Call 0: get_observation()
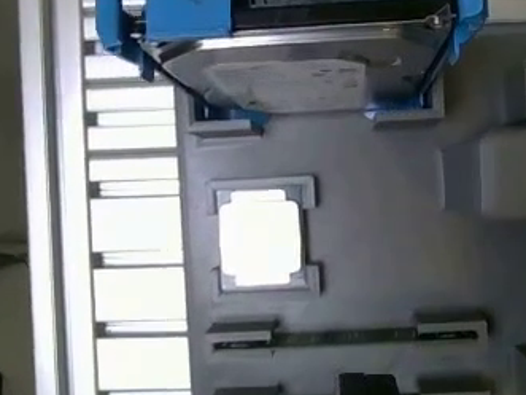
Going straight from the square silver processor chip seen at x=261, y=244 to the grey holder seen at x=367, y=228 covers 5.8 cm.
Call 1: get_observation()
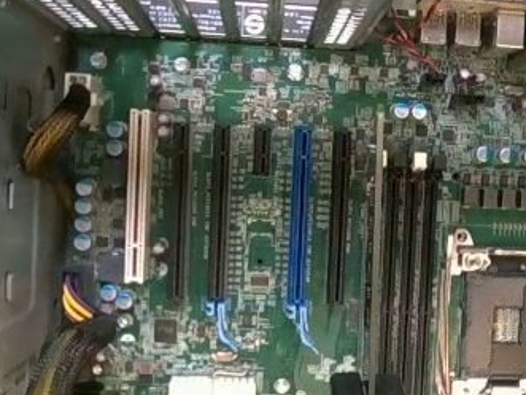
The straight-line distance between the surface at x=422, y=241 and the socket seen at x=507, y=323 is 6.6 cm.
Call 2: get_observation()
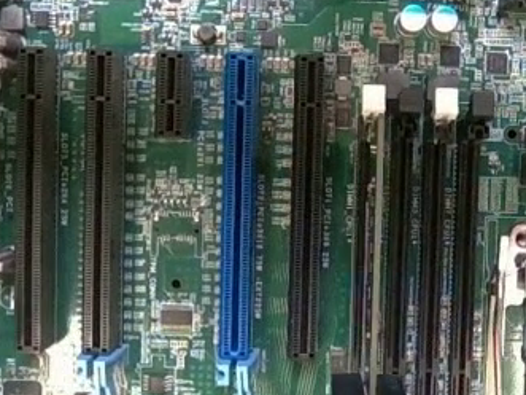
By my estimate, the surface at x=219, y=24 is 19.3 cm from the camera.
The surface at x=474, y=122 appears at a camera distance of 17.3 cm.
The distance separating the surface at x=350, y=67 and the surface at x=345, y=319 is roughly 7.7 cm.
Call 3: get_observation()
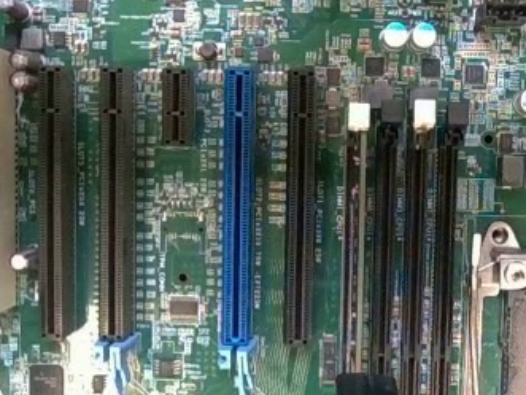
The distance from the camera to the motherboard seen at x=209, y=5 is 21.2 cm.
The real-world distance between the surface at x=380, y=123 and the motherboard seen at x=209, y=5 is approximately 7.0 cm.
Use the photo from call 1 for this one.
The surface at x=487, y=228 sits 32.8 cm from the camera.
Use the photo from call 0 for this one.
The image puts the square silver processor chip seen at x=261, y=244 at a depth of 33.0 cm.
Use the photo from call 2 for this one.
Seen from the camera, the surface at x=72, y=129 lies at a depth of 19.7 cm.
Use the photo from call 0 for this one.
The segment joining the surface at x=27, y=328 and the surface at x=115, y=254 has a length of 100.0 cm.
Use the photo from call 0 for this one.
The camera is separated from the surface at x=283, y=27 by 19.3 cm.
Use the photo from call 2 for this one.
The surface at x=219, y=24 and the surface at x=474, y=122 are 8.2 cm apart.
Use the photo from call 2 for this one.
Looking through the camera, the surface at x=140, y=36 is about 19.5 cm away.
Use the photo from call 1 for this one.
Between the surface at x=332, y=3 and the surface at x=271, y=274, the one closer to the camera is the surface at x=332, y=3.
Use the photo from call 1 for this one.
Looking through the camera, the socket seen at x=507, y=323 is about 32.8 cm away.
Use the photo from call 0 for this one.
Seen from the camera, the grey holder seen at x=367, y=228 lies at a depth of 33.6 cm.
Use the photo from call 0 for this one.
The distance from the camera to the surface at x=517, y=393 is 32.5 cm.
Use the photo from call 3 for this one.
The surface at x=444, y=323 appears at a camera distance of 20.6 cm.
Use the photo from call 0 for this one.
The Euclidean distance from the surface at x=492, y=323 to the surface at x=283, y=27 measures 21.4 cm.
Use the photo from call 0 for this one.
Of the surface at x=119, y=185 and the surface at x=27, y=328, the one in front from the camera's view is the surface at x=119, y=185.
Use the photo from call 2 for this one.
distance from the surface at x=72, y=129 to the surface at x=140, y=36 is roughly 3.5 cm
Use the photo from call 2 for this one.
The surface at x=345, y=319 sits 19.2 cm from the camera.
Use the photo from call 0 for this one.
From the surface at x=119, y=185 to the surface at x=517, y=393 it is 24.9 cm.
